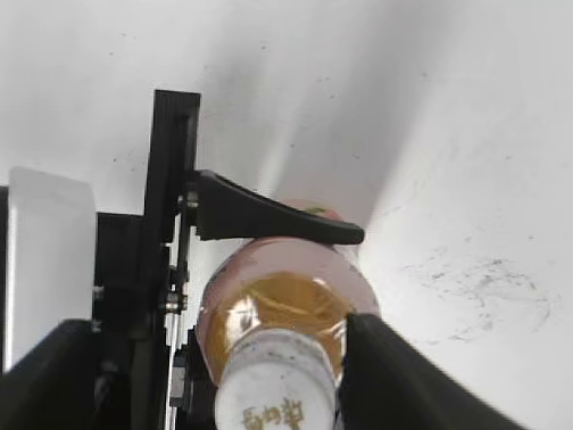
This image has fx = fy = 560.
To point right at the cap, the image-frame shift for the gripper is down.
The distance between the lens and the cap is five inches.
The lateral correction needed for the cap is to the right.
